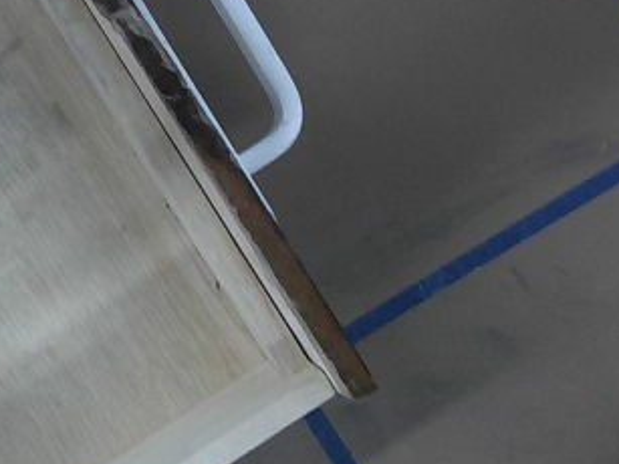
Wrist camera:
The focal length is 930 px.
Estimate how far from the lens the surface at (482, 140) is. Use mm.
Along the camera's viewing axis, the surface at (482, 140) is 463 mm out.
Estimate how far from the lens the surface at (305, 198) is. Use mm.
Along the camera's viewing axis, the surface at (305, 198) is 458 mm out.
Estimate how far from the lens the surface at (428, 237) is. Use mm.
Along the camera's viewing axis, the surface at (428, 237) is 467 mm out.
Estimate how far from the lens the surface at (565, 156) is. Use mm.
Along the camera's viewing axis, the surface at (565, 156) is 469 mm out.
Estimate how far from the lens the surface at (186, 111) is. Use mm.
Along the camera's viewing axis, the surface at (186, 111) is 282 mm out.
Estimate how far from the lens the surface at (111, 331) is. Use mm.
Along the camera's viewing axis, the surface at (111, 331) is 346 mm out.
